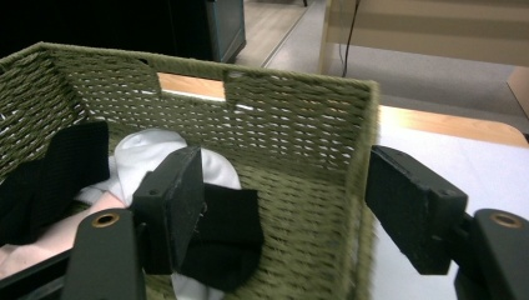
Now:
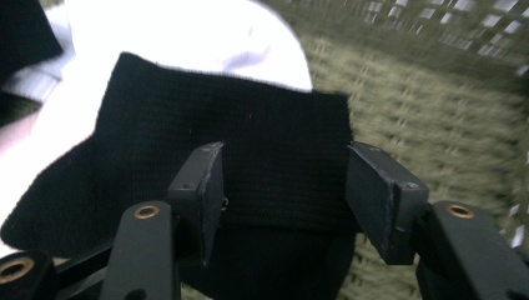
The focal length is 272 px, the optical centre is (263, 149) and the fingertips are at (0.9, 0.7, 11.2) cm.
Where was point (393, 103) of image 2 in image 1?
[284, 194]
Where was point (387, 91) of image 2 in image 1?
[281, 189]
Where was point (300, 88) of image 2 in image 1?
[234, 188]
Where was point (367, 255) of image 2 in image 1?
[270, 269]
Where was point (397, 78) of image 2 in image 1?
[286, 182]
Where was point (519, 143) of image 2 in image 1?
[345, 207]
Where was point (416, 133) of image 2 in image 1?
[296, 207]
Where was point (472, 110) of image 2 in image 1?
[323, 195]
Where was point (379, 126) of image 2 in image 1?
[278, 205]
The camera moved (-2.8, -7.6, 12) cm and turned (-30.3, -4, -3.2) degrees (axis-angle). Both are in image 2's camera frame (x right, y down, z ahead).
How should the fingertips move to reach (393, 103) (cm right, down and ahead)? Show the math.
In image 1: (284, 194)
Lens distortion: small
Without the rotation = (284, 194) rotated by (30.3, 4, 3.2) degrees = (307, 47)
Parallax in x = 307 - 393 = -86 px
Pixels from centre = 307 - 263 = 44 px
Depth = (focal length × move right - pixels from centre × move ahead) / parallax = (272 × (-2.8) - 44 × 12) / (-86) = (-761.6 - 528) / (-86) = -1289.6 / (-86) = 15.0 cm
Right of the camera = (x - centre x) × depth / focal length = (393 - 263) × 15.0 / 272 = 7.2 cm
Down from the camera = (y - centre y) × depth / focal length = (103 - 149) × 15.0 / 272 = -2.5 cm
Offset = (right, down, depth) - fingertips = (7.2, -2.5, 15.0) - (0.9, 0.7, 11.2) = (6.3, -3.2, 3.8) cm
Between the fingers? no
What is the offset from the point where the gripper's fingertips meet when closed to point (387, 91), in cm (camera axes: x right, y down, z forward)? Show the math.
In image 1: (281, 189)
Lens distortion: small
Without the rotation = (281, 189) rotated by (30.3, 4, 3.2) degrees = (304, 41)
Parallax in x = 304 - 387 = -83 px
Pixels from centre = 304 - 263 = 41 px
Depth = (focal length × move right - pixels from centre × move ahead) / parallax = (272 × (-2.8) - 41 × 12) / (-83) = (-761.6 - 492) / (-83) = -1253.6 / (-83) = 15.1 cm
Right of the camera = (x - centre x) × depth / focal length = (387 - 263) × 15.1 / 272 = 6.9 cm
Down from the camera = (y - centre y) × depth / focal length = (91 - 149) × 15.1 / 272 = -3.2 cm
Offset = (right, down, depth) - fingertips = (6.9, -3.2, 15.1) - (0.9, 0.7, 11.2) = (6.0, -3.9, 3.9) cm
Between the fingers? no
